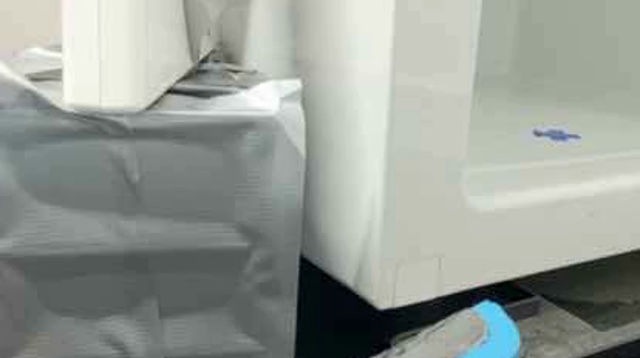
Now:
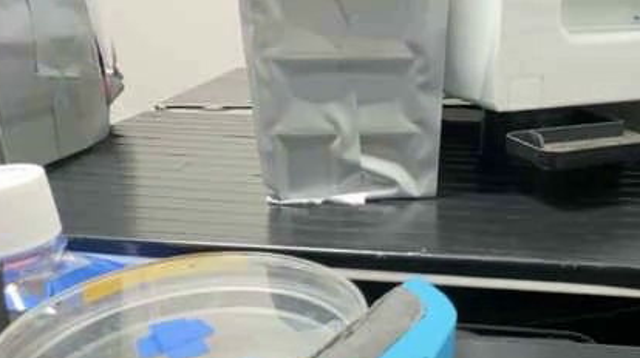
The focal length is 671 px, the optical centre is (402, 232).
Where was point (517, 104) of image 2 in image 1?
[405, 298]
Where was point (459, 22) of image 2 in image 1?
[321, 170]
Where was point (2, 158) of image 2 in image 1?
out of view
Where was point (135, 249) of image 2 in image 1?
out of view
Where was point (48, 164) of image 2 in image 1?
out of view
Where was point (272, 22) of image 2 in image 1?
out of view
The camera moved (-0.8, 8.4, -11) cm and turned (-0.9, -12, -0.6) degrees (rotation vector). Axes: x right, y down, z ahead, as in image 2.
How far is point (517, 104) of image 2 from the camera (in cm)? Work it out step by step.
Match in image 1: (405, 298)
Lens distortion: small
Corrected for the turn = (405, 298) rotated by (0.9, 12, 0.6) degrees = (547, 290)
Disparity in y = 290 − 104 = 186 px
Pixels from centre = 290 − 232 = 58 px
Depth = (focal length × move down − pixels from centre × move ahead) ÷ disparity = (671 × 8.4 − 58 × (-11)) ÷ 186 = (5636.4 − (-638)) ÷ 186 = 6274.4 ÷ 186 = 33.7 cm
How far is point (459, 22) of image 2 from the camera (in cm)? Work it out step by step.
Match in image 1: (321, 170)
Lens distortion: small
Corrected for the turn = (321, 170) rotated by (0.9, 12, 0.6) degrees = (463, 159)
Disparity in y = 159 − 22 = 137 px
Pixels from centre = 159 − 232 = -73 px
Depth = (focal length × move down − pixels from centre × move ahead) ÷ disparity = (671 × 8.4 − (-73) × (-11)) ÷ 137 = (5636.4 − 803) ÷ 137 = 4833.4 ÷ 137 = 35.3 cm
